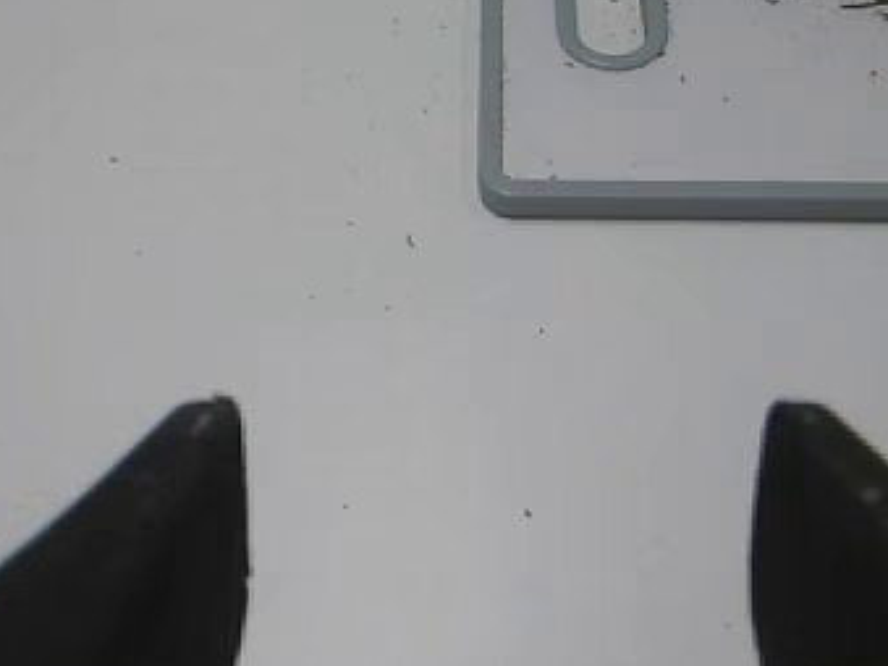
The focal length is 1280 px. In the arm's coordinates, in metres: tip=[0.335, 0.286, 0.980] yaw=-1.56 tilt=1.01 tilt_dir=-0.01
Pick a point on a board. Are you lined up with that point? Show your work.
Board: at (679, 129)
Going straight down, the gripper lands: below the image
Gap right in the image ≈ 0.072 m
Gap up in the image ≈ 0.224 m
Image right, in the arm's axes = (cos(yaw), sin(yaw)) = (cos(-1.56), sin(-1.56)) = (0.011, -1.000)
Image up, in the arm's axes = (-sin(yaw), cos(yaw)) = (1.000, 0.011)
Move = gap right · image right + gap up · image up = 0.072 · (0.011, -1.000) + 0.224 · (1.000, 0.011) = (0.225, -0.070) m
Target = tip + move = (0.335, 0.286) + (0.225, -0.070) = (0.560, 0.216) m
Length of the move = √(0.225² + (-0.070)²) = 0.236 m
Lined up (within 0.02 m)? 0.236 ≥ 0.02, so no
